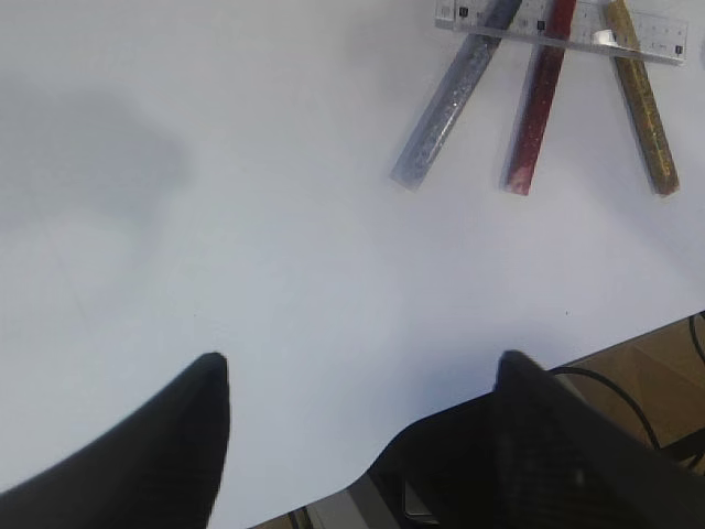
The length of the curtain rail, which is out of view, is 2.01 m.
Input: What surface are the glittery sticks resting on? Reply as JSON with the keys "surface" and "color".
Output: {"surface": "tabletop", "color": "white"}
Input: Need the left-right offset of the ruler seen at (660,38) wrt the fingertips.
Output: right by 192 mm
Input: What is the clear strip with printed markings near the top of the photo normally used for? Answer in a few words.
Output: Measuring and drawing straight lines
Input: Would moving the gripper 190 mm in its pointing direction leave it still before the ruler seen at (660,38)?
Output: yes
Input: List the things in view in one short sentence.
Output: There are silver, red and gold glittery sticks, a clear ruler, a white tabletop, dark cables and two black gripper fingers.
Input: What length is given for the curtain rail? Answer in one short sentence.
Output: The curtain rail is given as 2.01 m long.
